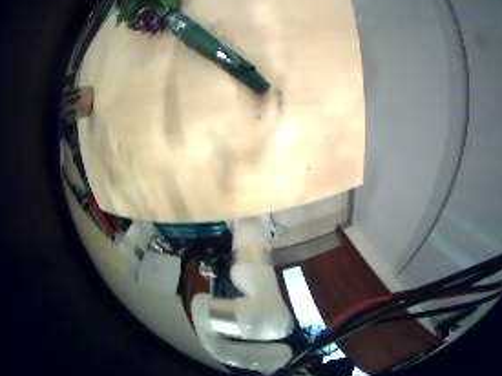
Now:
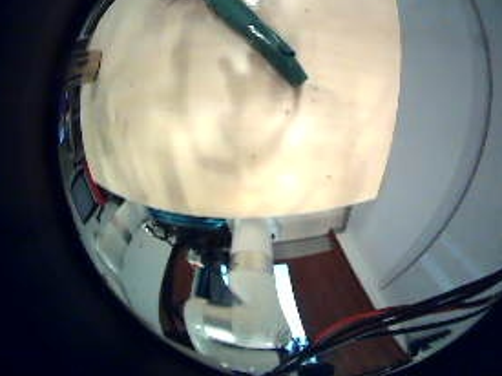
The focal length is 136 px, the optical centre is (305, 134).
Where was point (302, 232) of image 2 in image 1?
[309, 232]
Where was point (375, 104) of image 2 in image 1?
[341, 97]
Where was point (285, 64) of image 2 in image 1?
[249, 78]
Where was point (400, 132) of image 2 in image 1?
[384, 118]
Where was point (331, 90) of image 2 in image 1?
[296, 92]
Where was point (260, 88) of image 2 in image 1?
[235, 101]
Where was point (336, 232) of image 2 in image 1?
[344, 227]
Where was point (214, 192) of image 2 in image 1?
[212, 198]
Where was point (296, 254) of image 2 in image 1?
[309, 254]
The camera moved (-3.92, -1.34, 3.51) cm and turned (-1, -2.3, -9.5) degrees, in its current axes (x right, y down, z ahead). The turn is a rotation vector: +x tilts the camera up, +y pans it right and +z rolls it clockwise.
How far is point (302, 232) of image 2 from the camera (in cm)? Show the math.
Same point in image 1: (309, 232)
Lens distortion: too large to triangulate
Depth ≈ 123.2 cm
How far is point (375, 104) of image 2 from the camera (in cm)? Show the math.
Same point in image 1: (341, 97)
Lens distortion: too large to triangulate
Depth ≈ 27.3 cm
